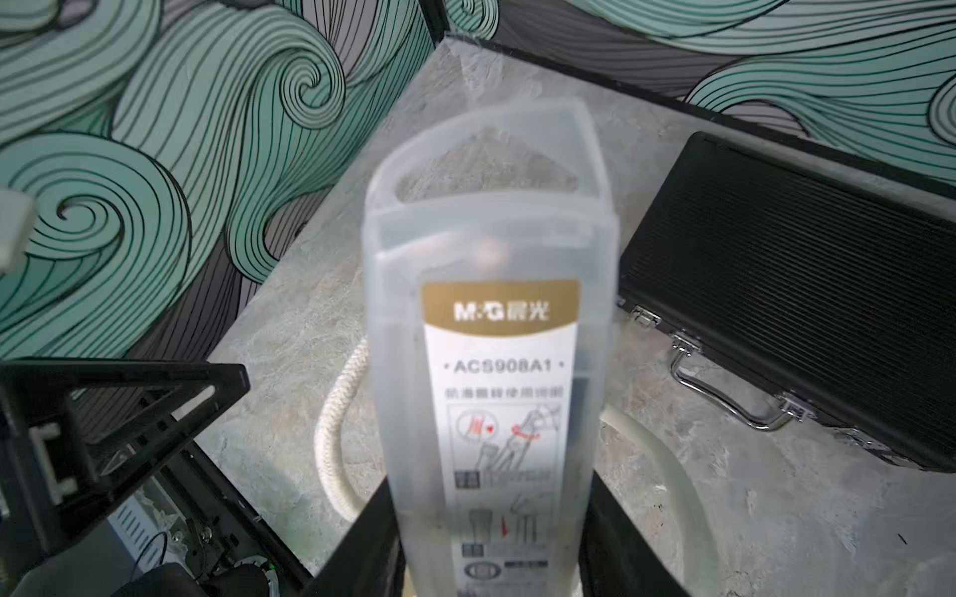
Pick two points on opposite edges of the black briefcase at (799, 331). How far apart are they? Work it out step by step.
Real size ≈ 25.6 cm
Edge pixels: (765, 430), (851, 187)
Size in the image = sqrt((851 - 765)^2 + (430 - 187)^2) = 258 px
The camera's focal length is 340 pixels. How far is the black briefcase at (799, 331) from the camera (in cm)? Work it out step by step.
Depth = focal length * real size / size in the image = 340 * 25.6 / 258 = 33.7 cm
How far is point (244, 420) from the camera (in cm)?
44.7
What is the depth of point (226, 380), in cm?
17.7
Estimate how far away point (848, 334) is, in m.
0.312
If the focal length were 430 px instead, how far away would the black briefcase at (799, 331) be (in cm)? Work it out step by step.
Depth = focal length * real size / size in the image = 430 * 25.6 / 258 = 42.7 cm
